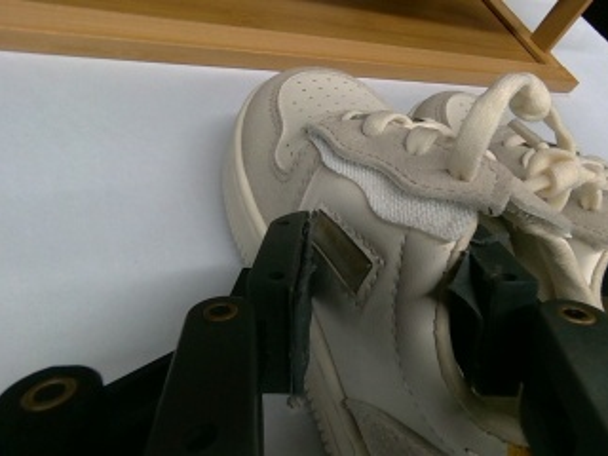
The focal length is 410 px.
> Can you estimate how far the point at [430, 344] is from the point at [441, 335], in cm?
0.3 centimeters
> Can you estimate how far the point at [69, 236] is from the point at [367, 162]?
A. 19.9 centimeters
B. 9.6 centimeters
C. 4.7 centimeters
B
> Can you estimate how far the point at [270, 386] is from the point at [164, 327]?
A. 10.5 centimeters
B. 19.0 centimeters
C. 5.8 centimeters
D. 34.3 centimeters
C
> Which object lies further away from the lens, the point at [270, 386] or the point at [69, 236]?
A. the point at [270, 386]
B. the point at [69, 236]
B
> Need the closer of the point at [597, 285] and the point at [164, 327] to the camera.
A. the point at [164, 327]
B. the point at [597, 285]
B
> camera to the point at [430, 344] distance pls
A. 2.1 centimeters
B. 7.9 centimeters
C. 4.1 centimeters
B
